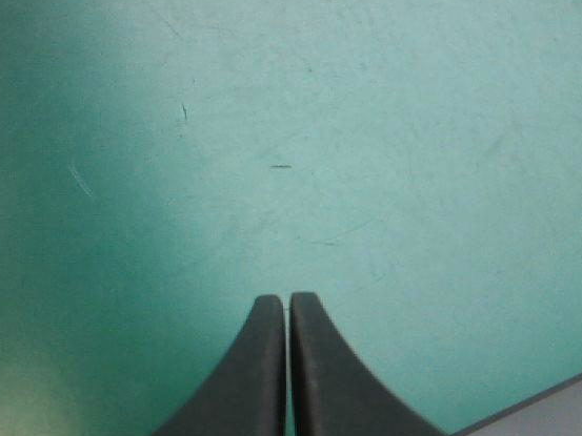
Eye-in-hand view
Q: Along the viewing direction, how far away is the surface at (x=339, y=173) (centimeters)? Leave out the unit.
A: 23.0
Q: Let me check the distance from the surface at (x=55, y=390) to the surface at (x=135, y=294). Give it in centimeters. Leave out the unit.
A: 4.4
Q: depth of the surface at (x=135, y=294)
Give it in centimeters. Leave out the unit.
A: 21.0
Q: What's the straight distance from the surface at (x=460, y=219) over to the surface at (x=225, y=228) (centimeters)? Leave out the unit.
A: 10.2
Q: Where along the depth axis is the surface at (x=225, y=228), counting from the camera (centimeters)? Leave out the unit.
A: 22.0
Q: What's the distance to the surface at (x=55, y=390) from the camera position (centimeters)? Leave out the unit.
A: 20.0
